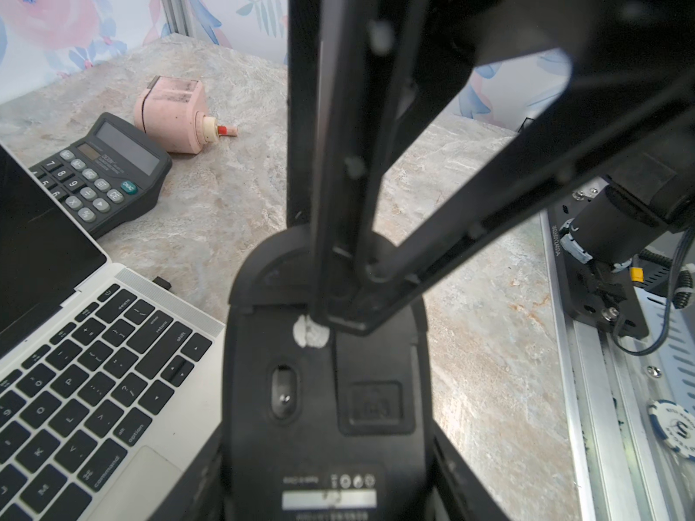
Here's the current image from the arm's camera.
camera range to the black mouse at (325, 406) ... 70 mm.
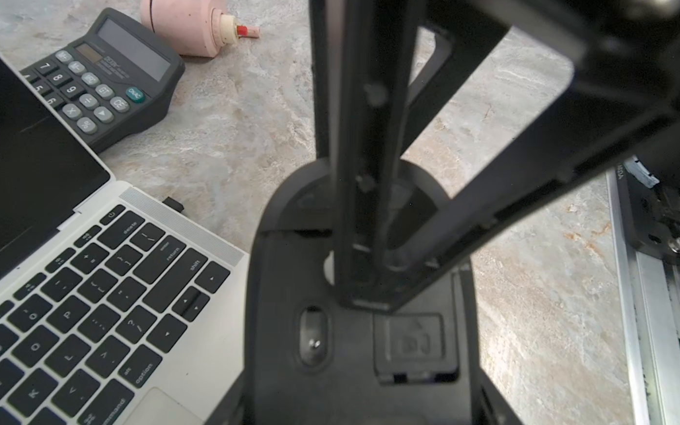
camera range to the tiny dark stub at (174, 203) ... 260 mm.
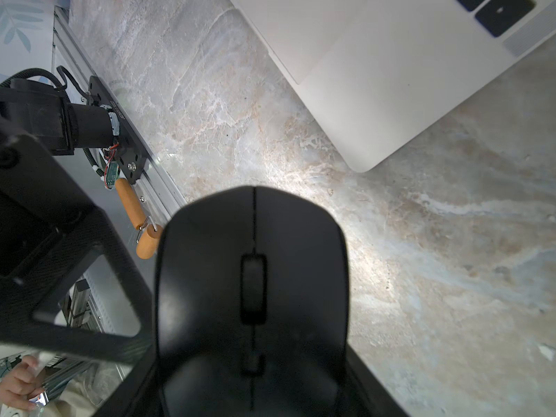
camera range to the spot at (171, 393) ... 61 mm.
